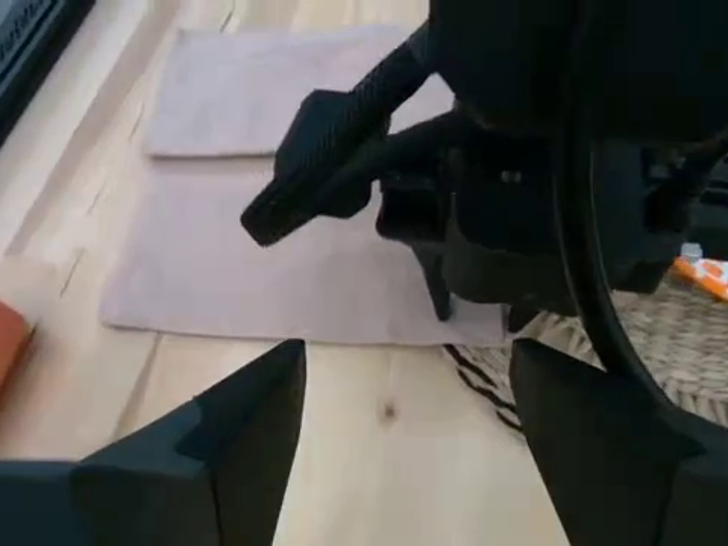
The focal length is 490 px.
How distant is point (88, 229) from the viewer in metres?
0.324

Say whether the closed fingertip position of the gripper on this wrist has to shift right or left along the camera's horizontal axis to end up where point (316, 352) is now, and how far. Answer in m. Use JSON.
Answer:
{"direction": "left", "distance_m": 0.037}

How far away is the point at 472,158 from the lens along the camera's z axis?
0.487 ft

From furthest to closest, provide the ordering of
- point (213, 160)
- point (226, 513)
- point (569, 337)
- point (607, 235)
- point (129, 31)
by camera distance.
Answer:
point (129, 31)
point (213, 160)
point (569, 337)
point (607, 235)
point (226, 513)

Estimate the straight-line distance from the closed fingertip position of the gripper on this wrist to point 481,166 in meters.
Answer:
0.068

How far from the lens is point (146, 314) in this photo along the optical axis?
0.292 metres

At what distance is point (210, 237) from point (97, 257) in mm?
74

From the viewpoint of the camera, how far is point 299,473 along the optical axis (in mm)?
245

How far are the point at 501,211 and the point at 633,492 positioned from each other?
85 millimetres

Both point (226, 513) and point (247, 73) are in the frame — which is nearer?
point (226, 513)

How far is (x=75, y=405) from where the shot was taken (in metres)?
0.272

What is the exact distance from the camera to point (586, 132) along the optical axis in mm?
83

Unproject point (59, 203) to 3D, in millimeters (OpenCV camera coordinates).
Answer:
(-210, -48, 336)

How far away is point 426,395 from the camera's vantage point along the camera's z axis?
0.837 feet

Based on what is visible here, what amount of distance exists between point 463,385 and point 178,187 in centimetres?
22.5

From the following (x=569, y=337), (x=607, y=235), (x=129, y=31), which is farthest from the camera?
(x=129, y=31)

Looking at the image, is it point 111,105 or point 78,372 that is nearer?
point 78,372

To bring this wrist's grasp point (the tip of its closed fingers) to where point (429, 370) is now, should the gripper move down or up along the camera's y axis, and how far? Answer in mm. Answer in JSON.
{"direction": "down", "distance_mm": 32}

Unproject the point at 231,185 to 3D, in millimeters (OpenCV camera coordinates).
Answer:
(-88, -58, 327)

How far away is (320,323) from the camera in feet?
0.911

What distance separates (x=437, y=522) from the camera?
0.228 metres

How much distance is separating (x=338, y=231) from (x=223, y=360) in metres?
0.101

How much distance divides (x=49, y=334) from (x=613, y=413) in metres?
0.318

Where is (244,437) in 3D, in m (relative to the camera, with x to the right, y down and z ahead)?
(-0.017, 0.023, 0.068)

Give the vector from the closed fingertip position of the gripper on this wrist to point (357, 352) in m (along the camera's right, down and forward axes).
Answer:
(-0.014, 0.023, 0.159)

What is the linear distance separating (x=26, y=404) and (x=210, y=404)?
26.8 centimetres
